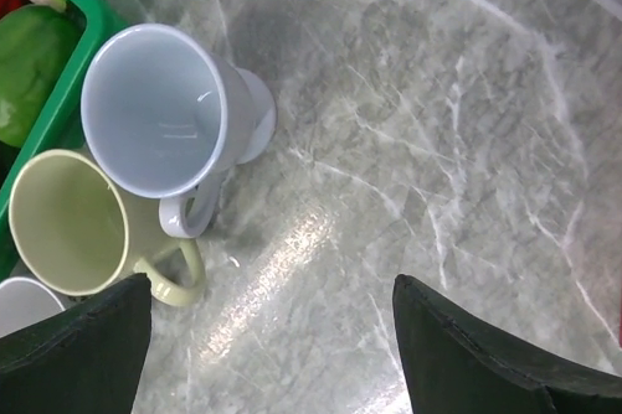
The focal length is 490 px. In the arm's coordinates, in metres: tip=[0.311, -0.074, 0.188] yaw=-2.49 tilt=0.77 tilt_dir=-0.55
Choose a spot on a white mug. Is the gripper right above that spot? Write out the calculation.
White mug: pixel (21, 300)
Going straight down, the gripper lands at: (376, 211)
Offset right in the image ≈ -0.222 m
Offset up in the image ≈ -0.059 m
Image right, in the arm's axes = (cos(yaw), sin(yaw)) = (cos(-2.49), sin(-2.49)) = (-0.795, -0.606)
Image up, in the arm's axes = (-sin(yaw), cos(yaw)) = (0.606, -0.795)
Move = offset right × image right + offset up × image up = -0.222 × (-0.795, -0.606) + (-0.059) × (0.606, -0.795) = (0.141, 0.181) m
Target = tip + move = (0.311, -0.074) + (0.141, 0.181) = (0.452, 0.107) m
Distance to move = √(0.141² + 0.181²) = 0.229 m
Lined up (within 0.02 m)? 0.229 ≥ 0.02, so no
